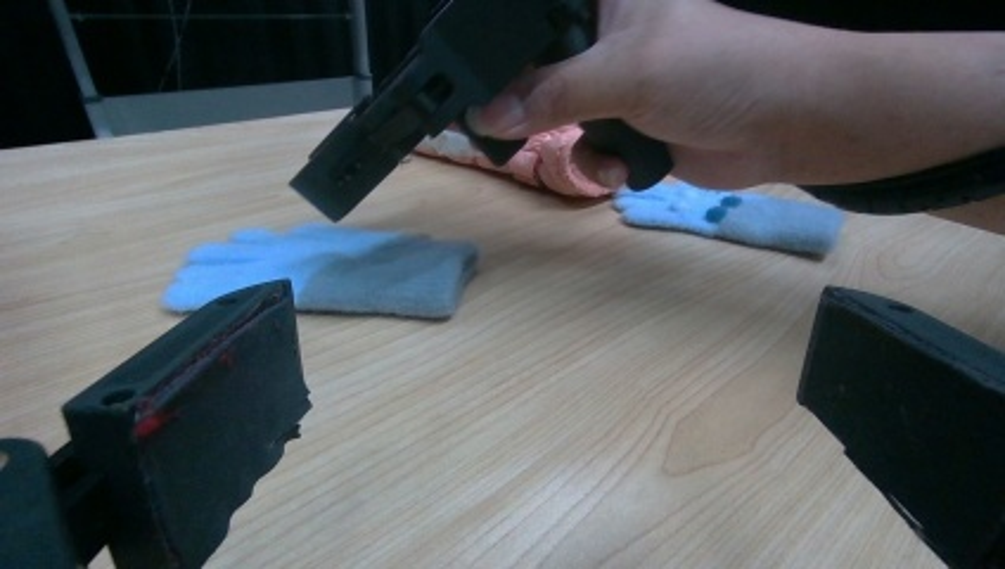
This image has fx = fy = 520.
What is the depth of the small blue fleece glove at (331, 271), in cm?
24.5
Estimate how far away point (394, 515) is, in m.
0.142
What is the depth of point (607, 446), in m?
0.166
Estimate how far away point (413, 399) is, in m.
0.180
